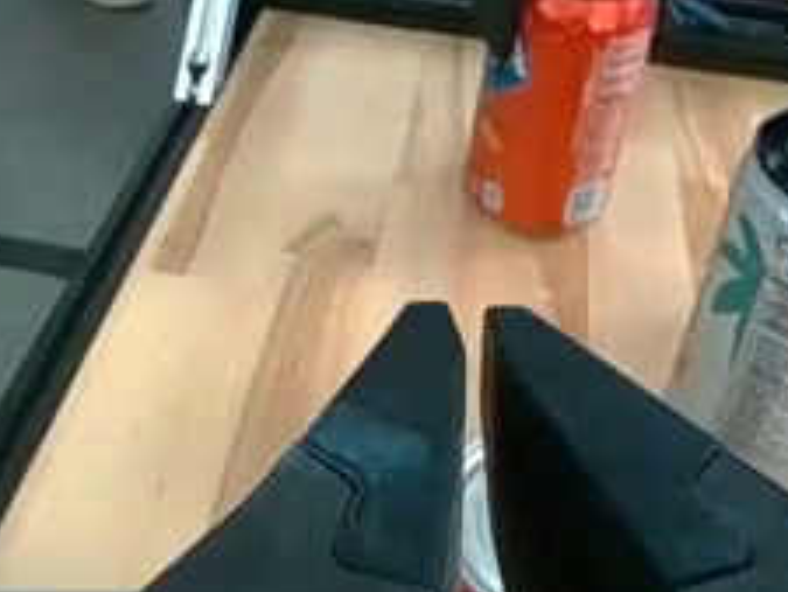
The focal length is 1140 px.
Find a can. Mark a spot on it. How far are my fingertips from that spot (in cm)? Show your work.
Where the fingertips would meet: pixel (495, 364), depth ≈ 10.9 cm
Can: pixel (558, 78), depth ≈ 45.0 cm
Ahead = object depth - fingertip depth = 45.0 - 10.9 = 34.1 cm
Right of the fingertips ≈ 5.8 cm
Down from the fingertips ≈ -5.4 cm
Distance = √(ahead² + right² + down²) = √(34.1² + 5.8² + (-5.4)²) = 35.0 cm
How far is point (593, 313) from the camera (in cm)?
47.0
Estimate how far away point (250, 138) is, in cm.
55.6
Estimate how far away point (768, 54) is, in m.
0.64
